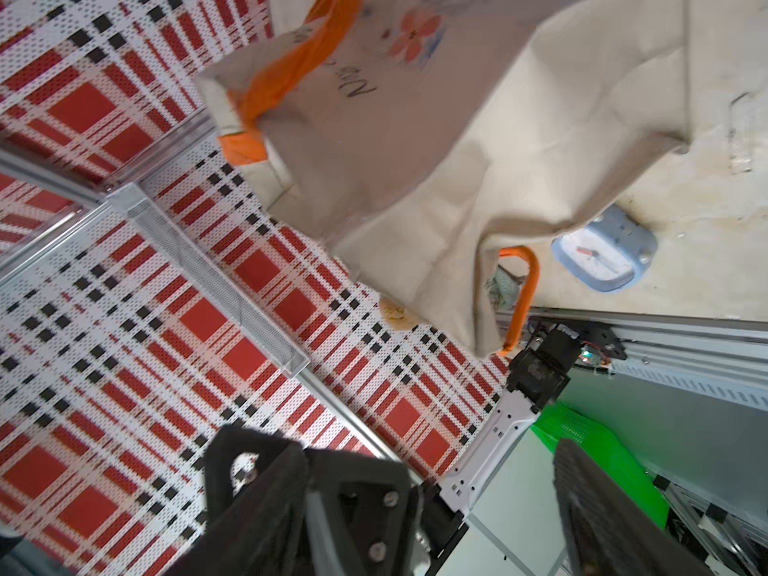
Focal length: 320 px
For the fingertips to be even with the orange flower at 414,32, the arm must advance 17.8 cm.
The lateral and vertical move bringing the gripper in line with the orange flower at 414,32 is 0.8 cm to the left and 12.8 cm up.
